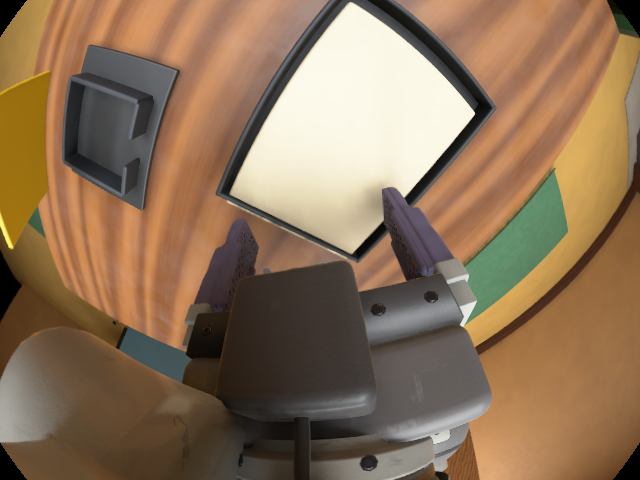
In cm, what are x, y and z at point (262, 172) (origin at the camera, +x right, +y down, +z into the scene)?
(-4.0, -4.7, 15.0)

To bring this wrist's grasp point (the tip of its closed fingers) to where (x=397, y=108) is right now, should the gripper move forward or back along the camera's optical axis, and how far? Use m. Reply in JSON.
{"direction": "back", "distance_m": 0.033}

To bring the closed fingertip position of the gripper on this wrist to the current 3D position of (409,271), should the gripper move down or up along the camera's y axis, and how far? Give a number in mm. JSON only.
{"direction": "down", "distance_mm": 31}

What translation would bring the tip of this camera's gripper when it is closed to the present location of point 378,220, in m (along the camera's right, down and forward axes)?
(0.050, -0.001, 0.022)

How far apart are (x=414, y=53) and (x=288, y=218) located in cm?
15.0

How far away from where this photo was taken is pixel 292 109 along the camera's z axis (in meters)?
0.125

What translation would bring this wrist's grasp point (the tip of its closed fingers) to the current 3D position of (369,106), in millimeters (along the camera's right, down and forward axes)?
(34, -69, -33)

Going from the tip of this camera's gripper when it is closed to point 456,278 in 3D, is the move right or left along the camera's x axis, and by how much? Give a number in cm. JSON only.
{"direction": "right", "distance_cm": 5.6}

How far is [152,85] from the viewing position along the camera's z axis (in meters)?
0.111

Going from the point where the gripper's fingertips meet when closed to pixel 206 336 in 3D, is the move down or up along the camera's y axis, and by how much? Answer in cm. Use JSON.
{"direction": "down", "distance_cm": 4.9}

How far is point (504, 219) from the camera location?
0.209 metres

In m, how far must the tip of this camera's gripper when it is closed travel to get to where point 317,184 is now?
0.025

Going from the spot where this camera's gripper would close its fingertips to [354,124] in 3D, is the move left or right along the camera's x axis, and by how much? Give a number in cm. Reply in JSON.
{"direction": "right", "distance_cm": 2.5}

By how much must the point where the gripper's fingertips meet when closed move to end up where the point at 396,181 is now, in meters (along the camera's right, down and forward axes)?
(0.059, -0.029, 0.000)

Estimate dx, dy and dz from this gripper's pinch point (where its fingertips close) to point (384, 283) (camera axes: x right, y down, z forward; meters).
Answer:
(0.080, 0.067, 0.105)

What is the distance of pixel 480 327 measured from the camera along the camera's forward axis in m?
2.017

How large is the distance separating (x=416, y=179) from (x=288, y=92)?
0.109 meters

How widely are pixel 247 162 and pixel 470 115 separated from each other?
0.165 meters

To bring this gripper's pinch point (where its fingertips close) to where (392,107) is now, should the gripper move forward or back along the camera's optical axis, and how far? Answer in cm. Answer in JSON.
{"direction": "back", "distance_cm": 3.3}

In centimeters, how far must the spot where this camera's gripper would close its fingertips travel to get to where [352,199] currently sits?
3.3
